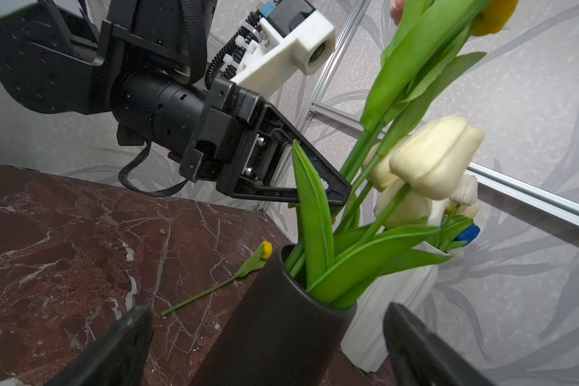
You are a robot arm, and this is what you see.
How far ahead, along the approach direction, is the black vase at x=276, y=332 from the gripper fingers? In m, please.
0.043
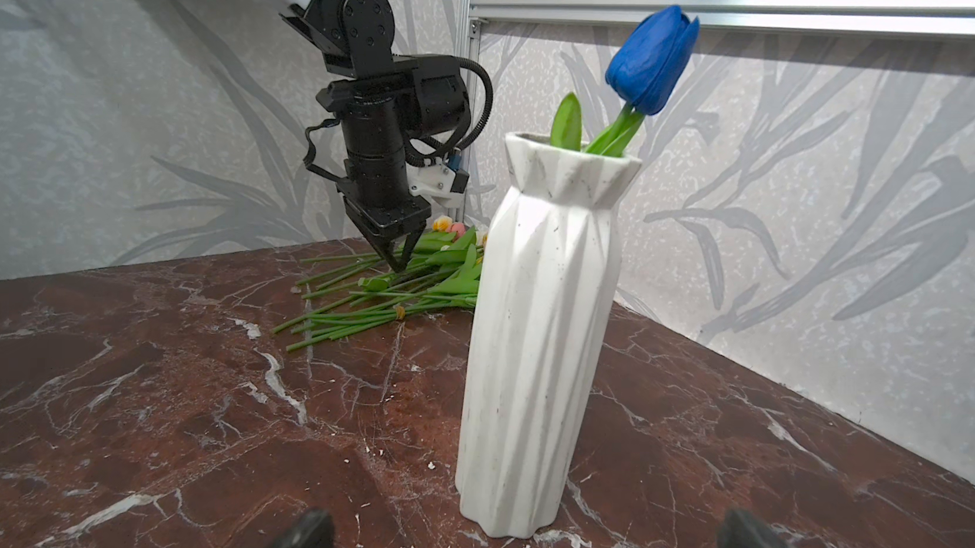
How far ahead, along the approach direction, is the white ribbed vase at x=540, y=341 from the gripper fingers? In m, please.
0.117
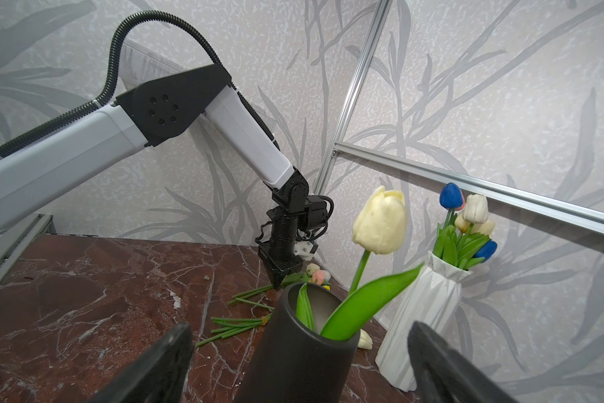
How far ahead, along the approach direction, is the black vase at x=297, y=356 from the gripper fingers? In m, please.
0.040
